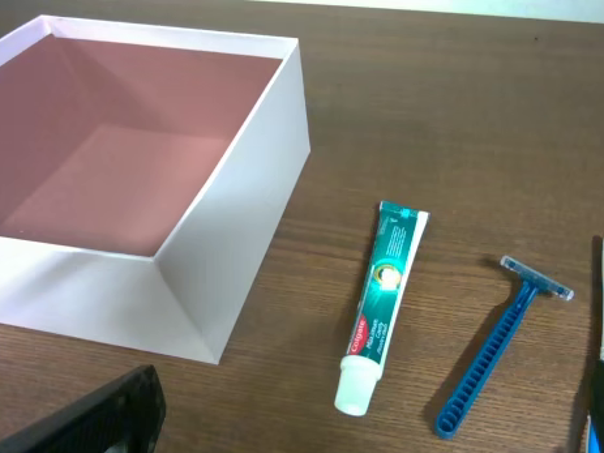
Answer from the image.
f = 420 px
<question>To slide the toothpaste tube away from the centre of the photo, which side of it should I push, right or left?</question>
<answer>left</answer>
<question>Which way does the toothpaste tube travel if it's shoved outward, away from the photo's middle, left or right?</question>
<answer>right</answer>
